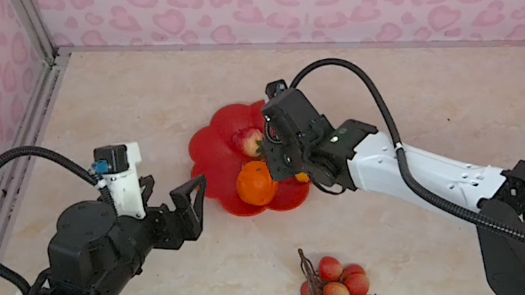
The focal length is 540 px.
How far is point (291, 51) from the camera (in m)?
1.233
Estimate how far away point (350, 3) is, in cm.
118.5
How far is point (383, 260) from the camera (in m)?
0.918
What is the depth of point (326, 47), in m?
1.240
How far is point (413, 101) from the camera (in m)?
1.141
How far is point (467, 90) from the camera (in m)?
1.162
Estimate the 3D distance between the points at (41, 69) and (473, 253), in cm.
99.7
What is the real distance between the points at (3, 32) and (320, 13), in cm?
66.0
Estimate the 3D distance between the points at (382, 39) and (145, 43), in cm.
55.0
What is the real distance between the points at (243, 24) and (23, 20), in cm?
47.5
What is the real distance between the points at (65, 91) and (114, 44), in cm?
15.8
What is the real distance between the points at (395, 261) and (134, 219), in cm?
47.3
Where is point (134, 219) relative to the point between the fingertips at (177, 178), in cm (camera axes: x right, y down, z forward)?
-3.3, 3.3, -10.2
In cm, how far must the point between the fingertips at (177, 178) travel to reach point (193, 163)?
24.3
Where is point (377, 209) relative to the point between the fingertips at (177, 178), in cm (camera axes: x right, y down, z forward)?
31.5, 9.2, 22.8
